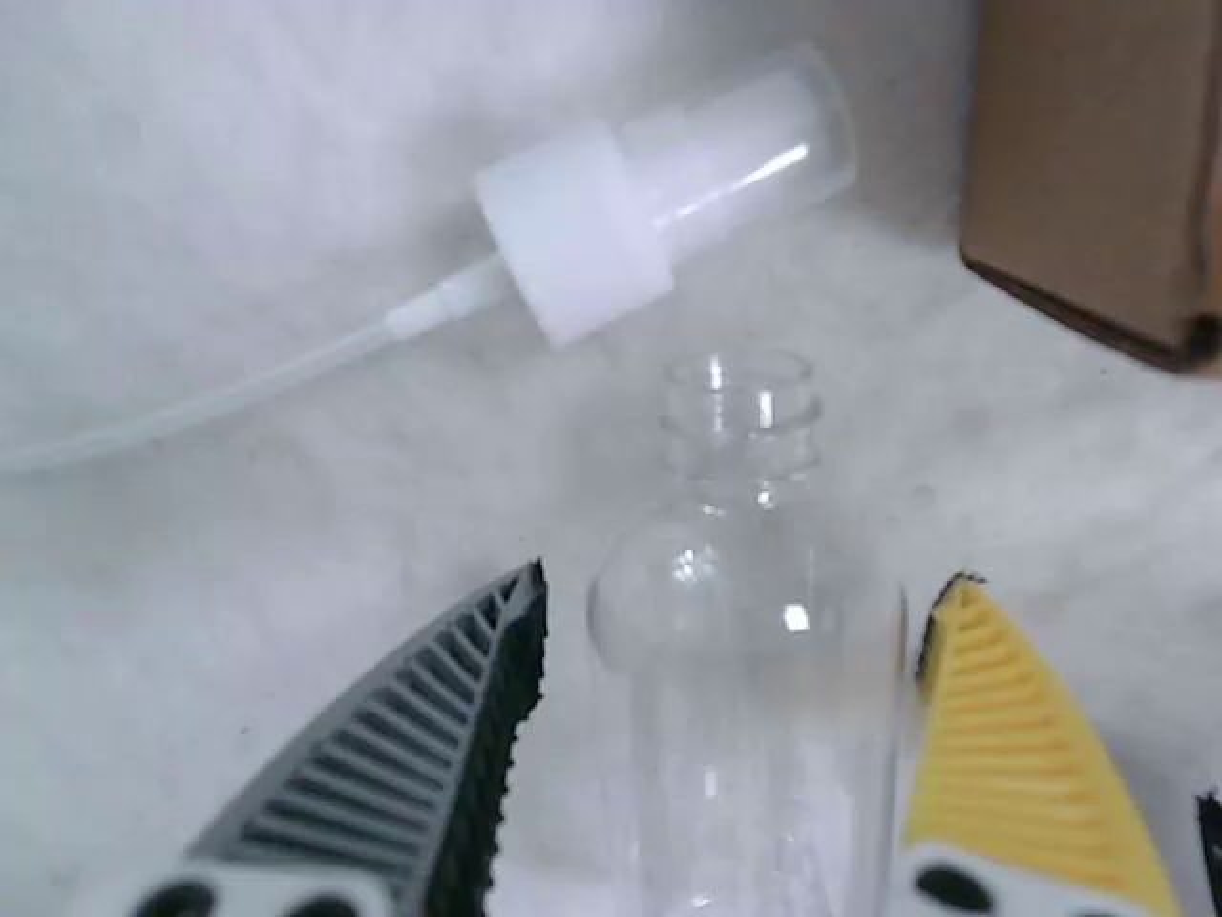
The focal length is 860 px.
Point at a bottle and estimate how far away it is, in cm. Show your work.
Pixel: (745, 631)
Edges: (590, 633), (898, 633)
Apparent size = 898 - 590 = 308 px
Real size ≈ 4.7 cm
Depth = focal length · real size / apparent size = 860 · 4.7 / 308 = 13.1 cm
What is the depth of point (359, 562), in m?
0.138
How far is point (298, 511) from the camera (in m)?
0.135
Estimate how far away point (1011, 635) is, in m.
0.109
